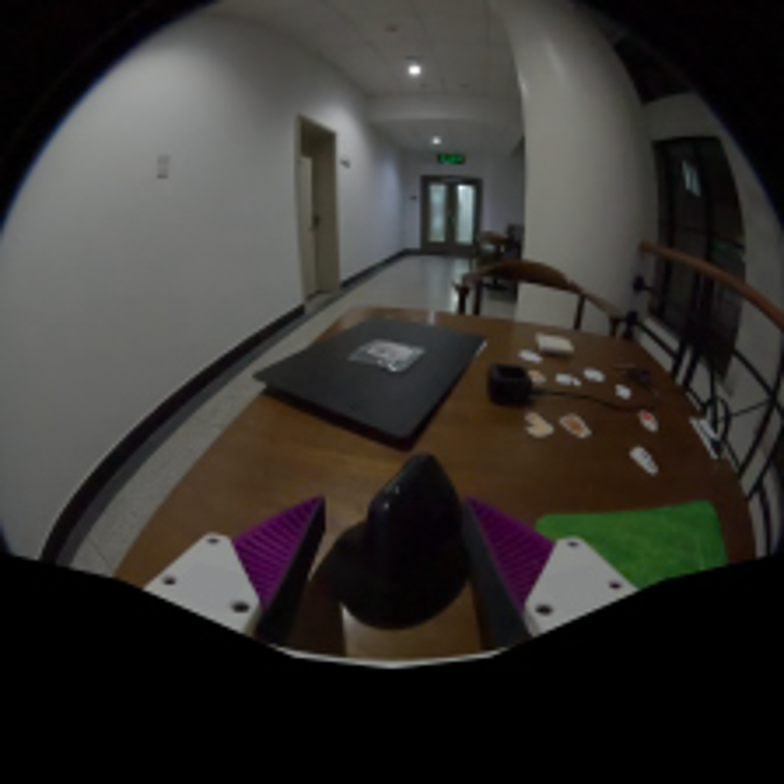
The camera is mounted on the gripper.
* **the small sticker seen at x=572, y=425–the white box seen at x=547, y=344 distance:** 21 cm
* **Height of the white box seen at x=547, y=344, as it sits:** 2 cm
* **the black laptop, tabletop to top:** 2 cm
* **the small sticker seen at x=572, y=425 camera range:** 31 cm
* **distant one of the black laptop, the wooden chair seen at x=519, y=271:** the wooden chair
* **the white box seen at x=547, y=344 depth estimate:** 47 cm
